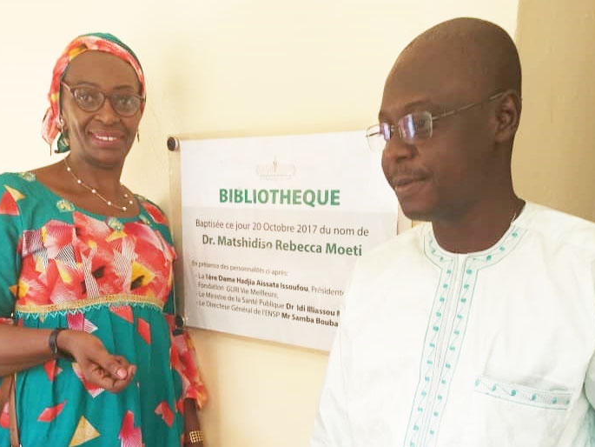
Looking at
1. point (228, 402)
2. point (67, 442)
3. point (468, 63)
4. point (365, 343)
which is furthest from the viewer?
point (228, 402)

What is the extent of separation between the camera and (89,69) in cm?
115

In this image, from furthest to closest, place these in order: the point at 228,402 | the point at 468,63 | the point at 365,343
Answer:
the point at 228,402, the point at 365,343, the point at 468,63

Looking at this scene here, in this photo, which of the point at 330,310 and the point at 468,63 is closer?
the point at 468,63

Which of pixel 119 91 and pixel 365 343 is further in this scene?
pixel 119 91

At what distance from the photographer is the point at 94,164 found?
122cm

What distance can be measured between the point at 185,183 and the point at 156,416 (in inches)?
24.4

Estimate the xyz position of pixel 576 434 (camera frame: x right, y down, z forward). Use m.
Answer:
(0.37, 0.28, 0.65)

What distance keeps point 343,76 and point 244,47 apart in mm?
300

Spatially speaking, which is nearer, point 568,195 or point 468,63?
point 468,63

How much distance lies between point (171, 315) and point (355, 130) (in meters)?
0.75

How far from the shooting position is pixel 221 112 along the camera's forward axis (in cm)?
131

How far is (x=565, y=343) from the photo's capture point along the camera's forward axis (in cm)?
63

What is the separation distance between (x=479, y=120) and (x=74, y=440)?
104 centimetres

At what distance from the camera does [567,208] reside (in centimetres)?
110

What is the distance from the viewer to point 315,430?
90 centimetres

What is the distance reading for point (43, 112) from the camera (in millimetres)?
1730

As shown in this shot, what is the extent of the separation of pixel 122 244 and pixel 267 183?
38 cm

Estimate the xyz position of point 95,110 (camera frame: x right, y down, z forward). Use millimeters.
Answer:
(-474, -267, 1151)

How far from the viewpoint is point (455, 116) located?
66cm

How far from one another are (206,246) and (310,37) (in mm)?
613

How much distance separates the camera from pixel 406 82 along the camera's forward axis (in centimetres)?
70

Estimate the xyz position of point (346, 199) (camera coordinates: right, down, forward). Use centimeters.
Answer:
(11, -5, 112)
